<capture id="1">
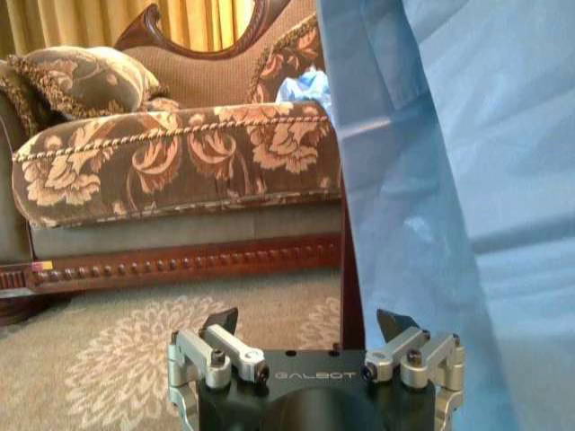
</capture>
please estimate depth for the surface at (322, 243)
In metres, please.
0.965 metres.
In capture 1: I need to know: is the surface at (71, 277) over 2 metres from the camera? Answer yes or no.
No.
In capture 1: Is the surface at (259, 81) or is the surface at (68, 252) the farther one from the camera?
The surface at (259, 81).
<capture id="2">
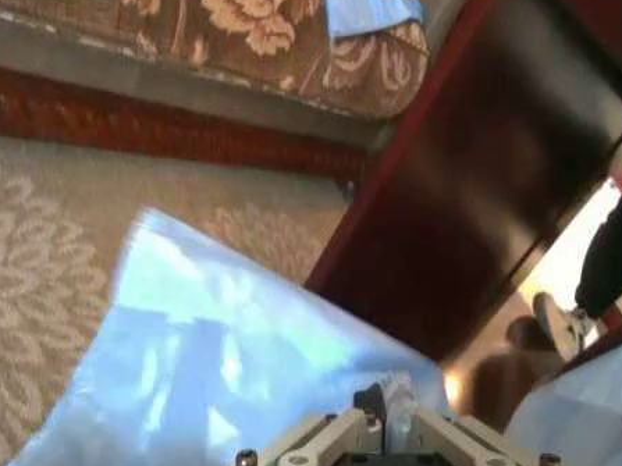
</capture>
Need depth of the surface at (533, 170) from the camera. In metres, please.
0.989 metres.
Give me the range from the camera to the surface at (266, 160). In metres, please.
1.072 metres.
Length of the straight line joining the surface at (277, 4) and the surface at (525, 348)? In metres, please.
1.178 metres.
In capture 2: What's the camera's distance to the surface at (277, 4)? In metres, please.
0.778 metres.
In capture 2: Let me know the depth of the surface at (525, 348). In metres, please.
1.448 metres.
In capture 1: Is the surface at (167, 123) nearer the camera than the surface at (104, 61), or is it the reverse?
The surface at (167, 123).
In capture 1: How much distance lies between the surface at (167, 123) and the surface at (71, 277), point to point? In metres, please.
0.472 metres.
